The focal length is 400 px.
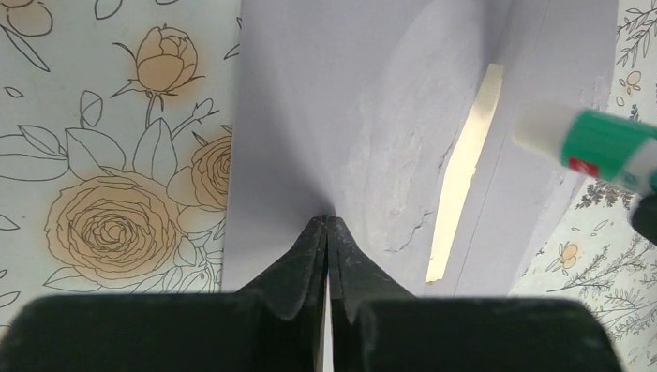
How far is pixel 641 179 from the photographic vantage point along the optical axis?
105 millimetres

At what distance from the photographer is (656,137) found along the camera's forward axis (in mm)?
104

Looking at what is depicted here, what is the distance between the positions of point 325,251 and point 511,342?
3.14 inches

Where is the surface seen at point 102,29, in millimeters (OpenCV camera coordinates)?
(-60, -42, 106)

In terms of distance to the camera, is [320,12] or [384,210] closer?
[320,12]

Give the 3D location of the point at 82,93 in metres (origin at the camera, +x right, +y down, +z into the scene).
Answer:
(-0.068, -0.026, 0.111)

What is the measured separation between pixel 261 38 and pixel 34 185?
0.079m

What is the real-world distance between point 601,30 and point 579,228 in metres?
0.099

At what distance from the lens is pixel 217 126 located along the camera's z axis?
0.416 ft

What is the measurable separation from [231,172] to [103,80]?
45 millimetres

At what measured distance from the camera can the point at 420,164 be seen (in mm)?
156

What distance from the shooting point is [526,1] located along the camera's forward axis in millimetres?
143

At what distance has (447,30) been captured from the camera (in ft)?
0.450

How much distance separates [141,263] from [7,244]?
0.124 feet

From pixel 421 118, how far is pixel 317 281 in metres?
0.083

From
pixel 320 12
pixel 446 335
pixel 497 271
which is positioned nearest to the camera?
pixel 446 335

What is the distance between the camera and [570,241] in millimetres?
209

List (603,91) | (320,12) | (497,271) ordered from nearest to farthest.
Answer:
(320,12)
(603,91)
(497,271)

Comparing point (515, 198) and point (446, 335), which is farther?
point (515, 198)

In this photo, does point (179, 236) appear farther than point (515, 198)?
No

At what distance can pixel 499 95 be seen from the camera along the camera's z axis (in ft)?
0.511

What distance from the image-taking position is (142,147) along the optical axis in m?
0.122

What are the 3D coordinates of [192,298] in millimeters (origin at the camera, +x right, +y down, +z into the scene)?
(-11, 9, 34)
